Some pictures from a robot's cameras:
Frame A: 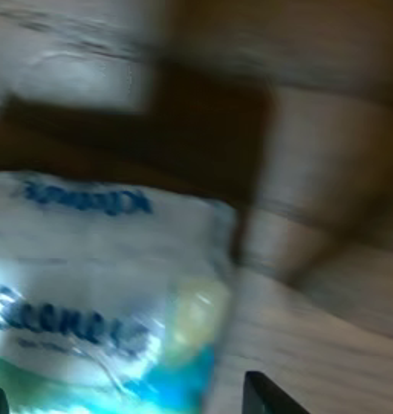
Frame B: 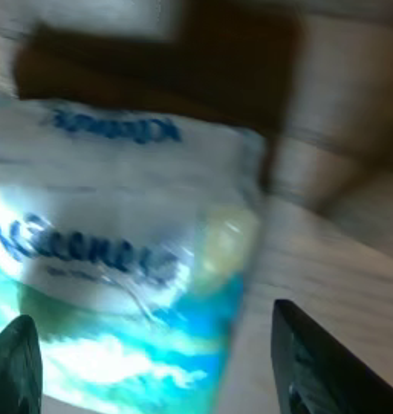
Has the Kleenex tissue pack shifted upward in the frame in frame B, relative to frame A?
yes
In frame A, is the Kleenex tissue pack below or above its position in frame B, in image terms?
below
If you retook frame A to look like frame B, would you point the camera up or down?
down
